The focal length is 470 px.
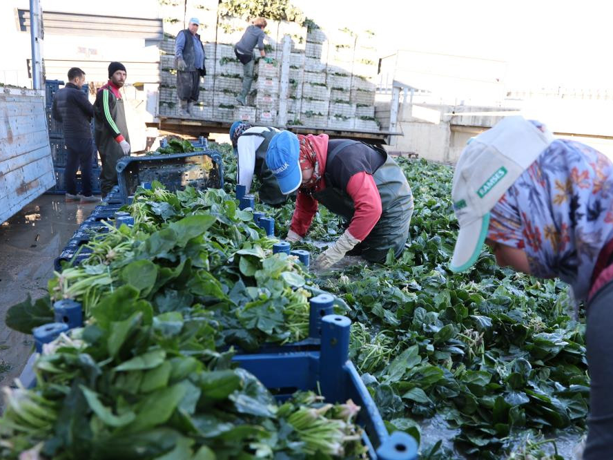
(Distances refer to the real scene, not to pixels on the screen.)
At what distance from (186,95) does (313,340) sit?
9.71m

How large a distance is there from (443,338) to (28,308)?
182 centimetres

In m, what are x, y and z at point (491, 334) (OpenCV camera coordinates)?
(1.00, 0.57, 2.51)

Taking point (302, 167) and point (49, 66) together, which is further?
point (49, 66)

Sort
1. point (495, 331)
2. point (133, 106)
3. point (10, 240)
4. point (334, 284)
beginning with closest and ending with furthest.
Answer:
point (495, 331)
point (334, 284)
point (10, 240)
point (133, 106)

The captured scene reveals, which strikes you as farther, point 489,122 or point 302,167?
point 489,122

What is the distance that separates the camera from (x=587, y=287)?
3.63 ft

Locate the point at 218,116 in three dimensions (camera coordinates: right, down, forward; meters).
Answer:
(-2.05, -2.65, 11.00)

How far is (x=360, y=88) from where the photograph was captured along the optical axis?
12.2 meters

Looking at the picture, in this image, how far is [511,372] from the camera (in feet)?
7.04

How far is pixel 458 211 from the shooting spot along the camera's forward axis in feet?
4.06

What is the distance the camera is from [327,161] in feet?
11.6

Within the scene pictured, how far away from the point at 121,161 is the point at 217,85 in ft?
25.5

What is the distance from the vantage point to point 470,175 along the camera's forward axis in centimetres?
115

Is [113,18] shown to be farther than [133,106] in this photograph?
Yes

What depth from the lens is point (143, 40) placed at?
15867 millimetres

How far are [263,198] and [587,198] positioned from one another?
142 inches

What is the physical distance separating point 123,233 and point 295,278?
0.71m

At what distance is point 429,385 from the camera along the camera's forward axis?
2.04 metres

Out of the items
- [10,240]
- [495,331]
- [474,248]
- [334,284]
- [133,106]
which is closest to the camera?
[474,248]

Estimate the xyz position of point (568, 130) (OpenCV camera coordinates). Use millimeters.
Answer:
(6835, -2583, 12053)

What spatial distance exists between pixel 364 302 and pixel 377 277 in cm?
48

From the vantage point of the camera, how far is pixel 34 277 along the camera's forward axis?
4.17 meters
